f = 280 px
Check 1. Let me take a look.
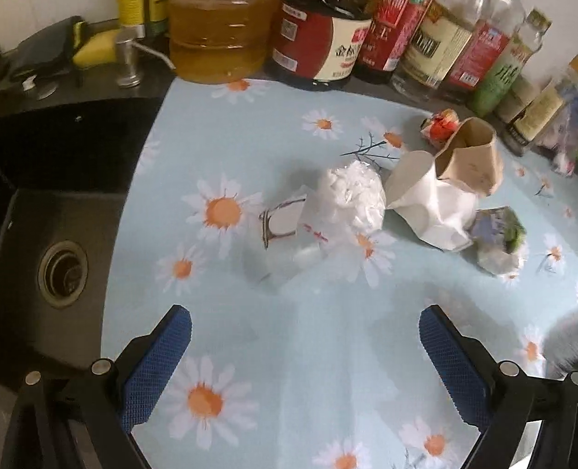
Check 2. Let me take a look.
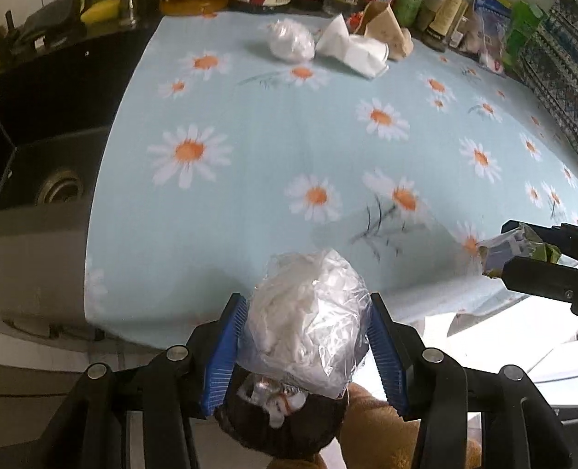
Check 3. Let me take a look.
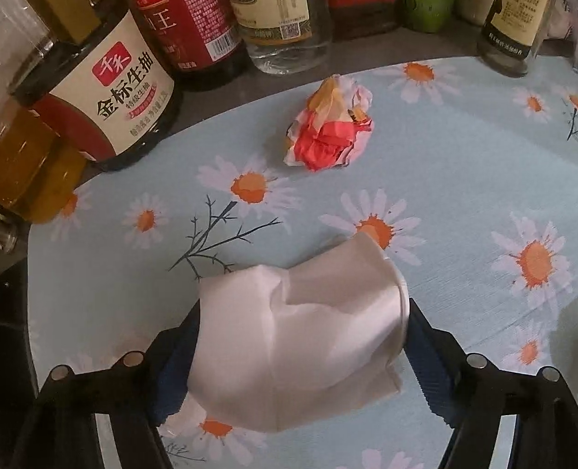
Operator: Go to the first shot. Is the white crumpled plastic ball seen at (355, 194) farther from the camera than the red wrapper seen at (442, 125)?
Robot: no
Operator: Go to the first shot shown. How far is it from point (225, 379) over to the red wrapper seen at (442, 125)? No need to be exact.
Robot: 0.30 meters
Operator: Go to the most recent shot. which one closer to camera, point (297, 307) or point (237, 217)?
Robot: point (297, 307)
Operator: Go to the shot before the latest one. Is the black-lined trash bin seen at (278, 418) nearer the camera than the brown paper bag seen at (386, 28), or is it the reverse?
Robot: the brown paper bag
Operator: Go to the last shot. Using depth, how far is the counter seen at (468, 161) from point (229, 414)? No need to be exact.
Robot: 0.18 meters
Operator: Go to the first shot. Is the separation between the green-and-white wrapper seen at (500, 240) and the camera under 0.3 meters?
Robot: yes
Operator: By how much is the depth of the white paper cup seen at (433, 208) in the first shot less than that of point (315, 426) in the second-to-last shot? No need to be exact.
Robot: 0.27 meters
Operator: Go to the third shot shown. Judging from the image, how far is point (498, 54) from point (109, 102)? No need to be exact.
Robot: 0.28 meters
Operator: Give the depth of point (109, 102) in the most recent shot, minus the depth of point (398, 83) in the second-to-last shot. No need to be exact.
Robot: -0.16 meters
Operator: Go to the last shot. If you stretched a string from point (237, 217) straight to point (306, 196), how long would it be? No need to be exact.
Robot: 0.04 meters
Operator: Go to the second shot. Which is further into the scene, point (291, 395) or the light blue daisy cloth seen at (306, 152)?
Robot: point (291, 395)
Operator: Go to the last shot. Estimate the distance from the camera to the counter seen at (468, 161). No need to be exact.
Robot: 0.14 meters
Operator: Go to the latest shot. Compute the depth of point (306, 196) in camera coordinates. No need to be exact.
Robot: 0.16 meters
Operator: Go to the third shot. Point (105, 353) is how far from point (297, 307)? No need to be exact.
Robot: 0.15 meters
